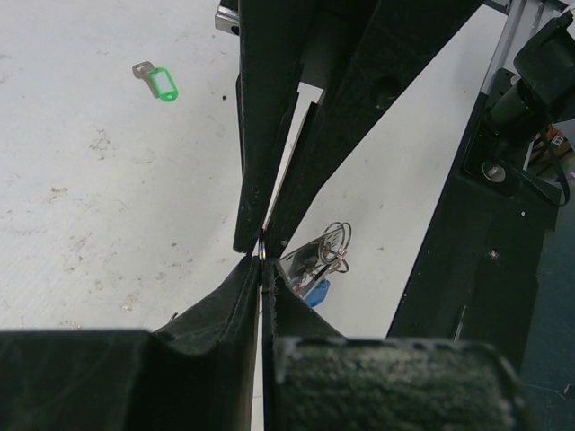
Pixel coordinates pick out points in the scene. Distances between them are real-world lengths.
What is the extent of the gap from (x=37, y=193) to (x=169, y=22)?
0.893ft

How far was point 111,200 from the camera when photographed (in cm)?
38.3

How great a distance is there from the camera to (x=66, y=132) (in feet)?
1.328

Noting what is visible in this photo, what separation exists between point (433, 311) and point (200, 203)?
0.260 meters

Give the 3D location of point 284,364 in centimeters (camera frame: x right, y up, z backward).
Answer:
(0.0, -1.2, -3.2)

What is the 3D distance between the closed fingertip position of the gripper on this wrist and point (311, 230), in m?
0.262

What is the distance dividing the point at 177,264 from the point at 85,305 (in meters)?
0.087

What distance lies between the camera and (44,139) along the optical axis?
0.397 m

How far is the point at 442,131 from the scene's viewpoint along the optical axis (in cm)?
49.8

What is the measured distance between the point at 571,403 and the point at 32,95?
25.25 inches

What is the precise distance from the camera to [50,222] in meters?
0.363

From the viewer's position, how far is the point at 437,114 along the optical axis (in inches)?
20.03

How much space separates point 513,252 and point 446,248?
0.265 ft

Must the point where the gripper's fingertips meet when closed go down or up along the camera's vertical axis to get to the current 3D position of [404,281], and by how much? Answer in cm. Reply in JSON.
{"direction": "down", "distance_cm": 4.9}

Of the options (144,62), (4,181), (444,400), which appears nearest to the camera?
(444,400)

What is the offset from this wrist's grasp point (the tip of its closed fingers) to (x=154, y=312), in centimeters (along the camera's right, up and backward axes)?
(-11.0, -6.9, -19.8)

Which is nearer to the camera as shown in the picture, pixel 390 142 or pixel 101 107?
pixel 101 107

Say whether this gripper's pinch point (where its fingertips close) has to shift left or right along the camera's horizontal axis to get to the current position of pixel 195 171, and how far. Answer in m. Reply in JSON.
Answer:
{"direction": "left", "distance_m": 0.088}

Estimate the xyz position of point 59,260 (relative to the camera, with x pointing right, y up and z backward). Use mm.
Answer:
(-210, -42, -350)

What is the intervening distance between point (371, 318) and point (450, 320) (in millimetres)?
82

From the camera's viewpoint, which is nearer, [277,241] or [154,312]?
[277,241]

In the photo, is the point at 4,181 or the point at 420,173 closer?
the point at 4,181

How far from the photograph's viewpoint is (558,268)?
0.442 meters

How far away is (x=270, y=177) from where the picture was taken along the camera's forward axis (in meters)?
0.133

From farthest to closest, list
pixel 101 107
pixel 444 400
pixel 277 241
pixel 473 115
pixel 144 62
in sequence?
pixel 473 115 → pixel 144 62 → pixel 101 107 → pixel 277 241 → pixel 444 400

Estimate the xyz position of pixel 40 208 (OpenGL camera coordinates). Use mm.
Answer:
(-239, 7, -367)

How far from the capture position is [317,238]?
404mm
